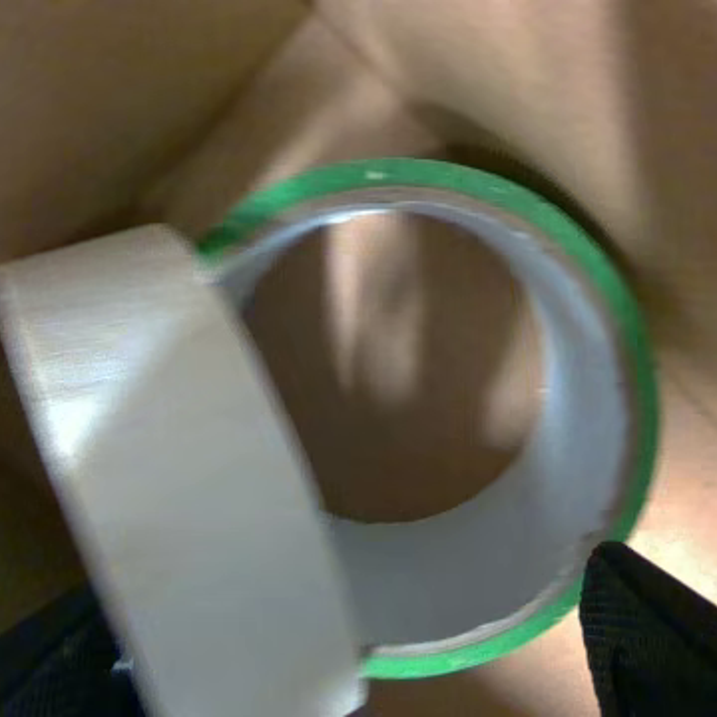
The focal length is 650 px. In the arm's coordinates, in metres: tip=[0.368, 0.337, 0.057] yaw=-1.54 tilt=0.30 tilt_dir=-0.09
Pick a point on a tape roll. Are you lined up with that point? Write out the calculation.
Tape roll: at (465, 576)
Going straight down, the gripper lands at: (367, 459)
Gap right in the picture ≈ 0.019 m
Gap up in the picture ≈ -0.018 m
Picture right, in the arm's axes = (cos(yaw), sin(yaw)) = (cos(-1.54), sin(-1.54)) = (0.031, -1.000)
Picture up, in the arm's axes = (-sin(yaw), cos(yaw)) = (1.000, 0.031)
Move = gap right · picture right + gap up · picture up = 0.019 · (0.031, -1.000) + (-0.018) · (1.000, 0.031) = (-0.017, -0.020) m
Target = tip + move = (0.368, 0.337) + (-0.017, -0.020) = (0.351, 0.317) m
Length of the move = √((-0.017)² + (-0.020)²) = 0.026 m
Lined up (within 0.02 m)? 0.026 ≥ 0.02, so no
